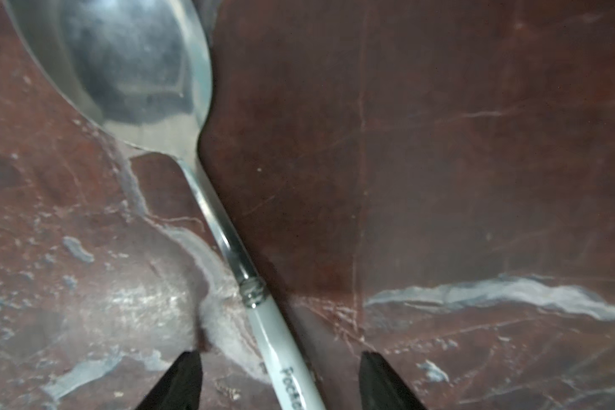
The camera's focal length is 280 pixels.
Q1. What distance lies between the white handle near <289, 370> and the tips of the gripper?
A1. 0.3 centimeters

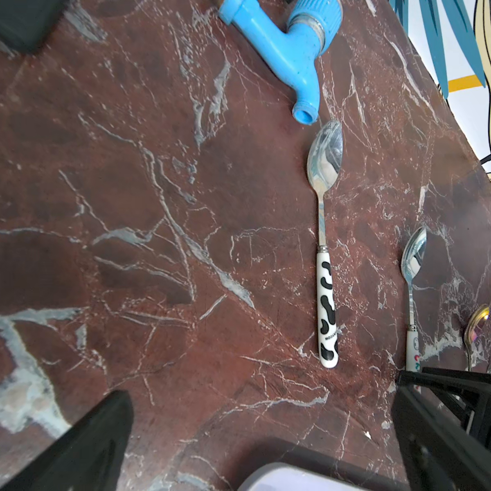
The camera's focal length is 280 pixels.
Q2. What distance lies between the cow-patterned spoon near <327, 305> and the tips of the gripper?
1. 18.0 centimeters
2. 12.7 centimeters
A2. 2.

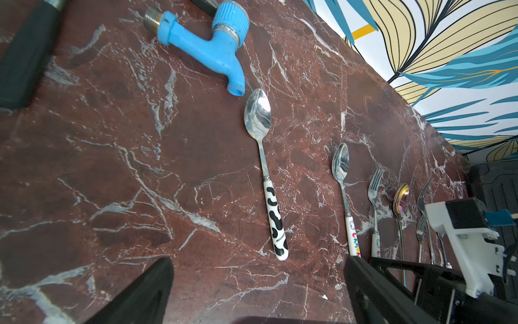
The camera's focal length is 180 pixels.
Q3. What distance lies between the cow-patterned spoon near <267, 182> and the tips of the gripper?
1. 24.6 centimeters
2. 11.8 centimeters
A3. 2.

